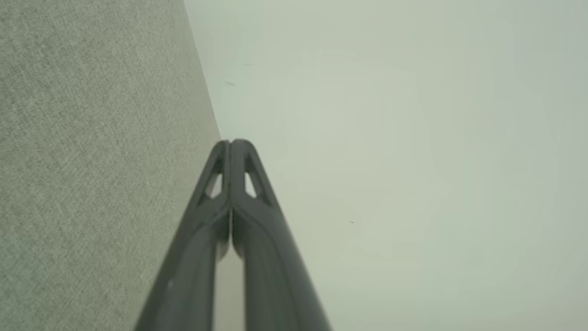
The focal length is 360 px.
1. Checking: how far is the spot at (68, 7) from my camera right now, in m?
The camera is 0.192 meters from the spot at (68, 7).
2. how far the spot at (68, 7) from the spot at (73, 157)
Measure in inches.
3.7 inches
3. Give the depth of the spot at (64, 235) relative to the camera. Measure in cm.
Estimated at 18.8 centimeters.
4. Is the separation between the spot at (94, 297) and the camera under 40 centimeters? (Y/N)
Y
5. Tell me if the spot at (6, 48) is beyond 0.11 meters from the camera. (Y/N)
Y
